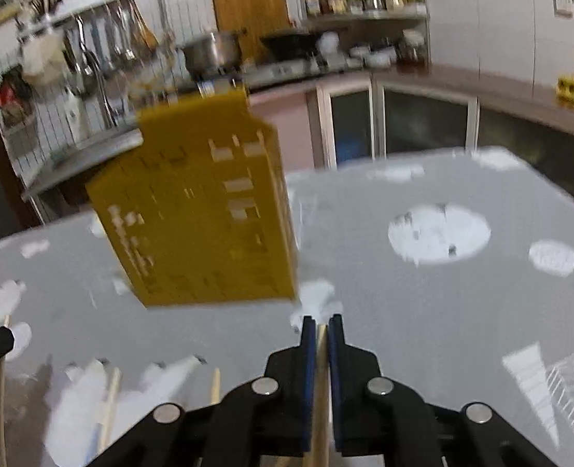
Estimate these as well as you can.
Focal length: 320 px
the metal pot near (210, 47) depth: 110.5 cm.
farther item, point (238, 455) vs point (73, 131): Point (73, 131).
estimated depth of point (548, 124): 76.9 cm.
viewer distance to point (71, 318): 28.5 cm.
depth reading for point (524, 253): 25.1 cm.
point (178, 141) camera distance: 27.2 cm.
point (156, 142) camera depth: 27.3 cm.
